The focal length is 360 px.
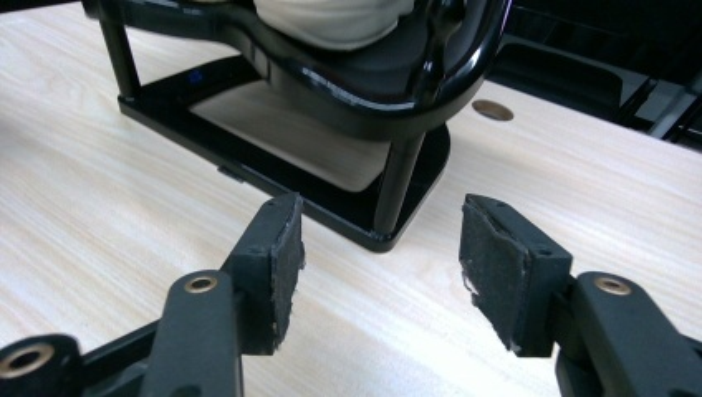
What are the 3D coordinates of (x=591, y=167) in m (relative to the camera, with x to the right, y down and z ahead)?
(0.243, -0.030, 0.360)

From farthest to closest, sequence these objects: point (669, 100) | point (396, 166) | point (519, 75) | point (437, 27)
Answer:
point (669, 100)
point (519, 75)
point (396, 166)
point (437, 27)

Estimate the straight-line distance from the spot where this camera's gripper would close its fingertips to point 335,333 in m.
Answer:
0.108

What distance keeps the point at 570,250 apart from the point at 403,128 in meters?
0.184

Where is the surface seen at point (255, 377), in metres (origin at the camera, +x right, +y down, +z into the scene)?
(-0.046, 0.087, 0.173)

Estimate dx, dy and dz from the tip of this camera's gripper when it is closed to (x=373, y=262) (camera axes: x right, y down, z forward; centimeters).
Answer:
(0.6, 3.5, 12.2)

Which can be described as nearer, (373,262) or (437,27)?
(437,27)

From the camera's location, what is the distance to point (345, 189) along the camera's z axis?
261 mm

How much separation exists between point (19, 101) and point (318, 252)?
0.977ft

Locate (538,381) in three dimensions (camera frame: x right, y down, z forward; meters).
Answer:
(0.101, 0.098, 0.191)

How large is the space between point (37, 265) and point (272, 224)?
7.82 inches

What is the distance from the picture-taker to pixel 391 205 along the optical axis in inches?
8.58

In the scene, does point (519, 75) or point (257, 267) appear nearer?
point (257, 267)

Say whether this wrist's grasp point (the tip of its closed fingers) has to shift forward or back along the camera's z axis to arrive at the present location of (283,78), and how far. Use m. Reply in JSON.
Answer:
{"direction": "forward", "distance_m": 0.071}

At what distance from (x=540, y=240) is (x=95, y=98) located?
382mm

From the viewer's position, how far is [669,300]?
24.6 cm

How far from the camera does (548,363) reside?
7.85 inches

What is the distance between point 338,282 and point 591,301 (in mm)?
169

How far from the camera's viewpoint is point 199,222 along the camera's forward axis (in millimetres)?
238

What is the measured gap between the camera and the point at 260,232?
0.078 meters

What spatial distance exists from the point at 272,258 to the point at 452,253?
201mm

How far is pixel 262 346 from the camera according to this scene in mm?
74

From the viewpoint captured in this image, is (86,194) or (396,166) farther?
(86,194)

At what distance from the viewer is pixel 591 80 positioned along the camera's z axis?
1.148 m

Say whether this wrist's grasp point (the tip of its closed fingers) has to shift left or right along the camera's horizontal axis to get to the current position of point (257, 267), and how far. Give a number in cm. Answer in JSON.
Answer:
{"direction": "left", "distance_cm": 2.7}

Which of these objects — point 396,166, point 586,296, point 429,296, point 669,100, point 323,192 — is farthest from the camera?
point 669,100

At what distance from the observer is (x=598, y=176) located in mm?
349
